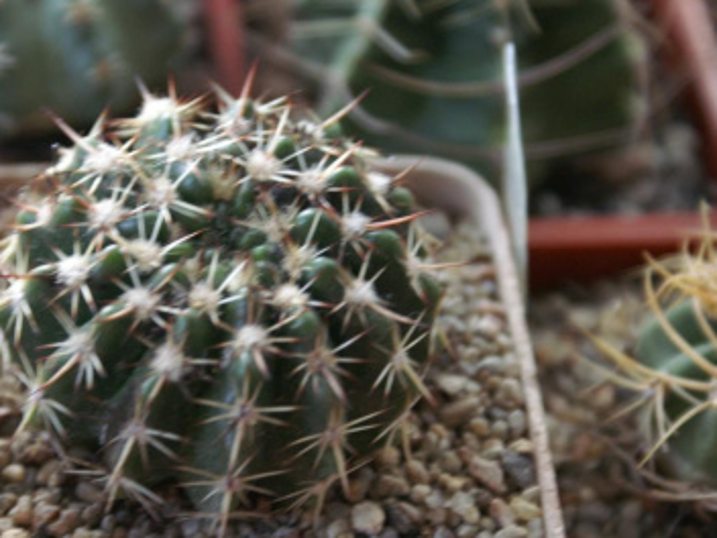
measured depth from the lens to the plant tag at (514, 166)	10 in
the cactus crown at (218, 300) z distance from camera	8 in
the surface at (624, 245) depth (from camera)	11 in
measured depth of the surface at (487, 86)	11 in
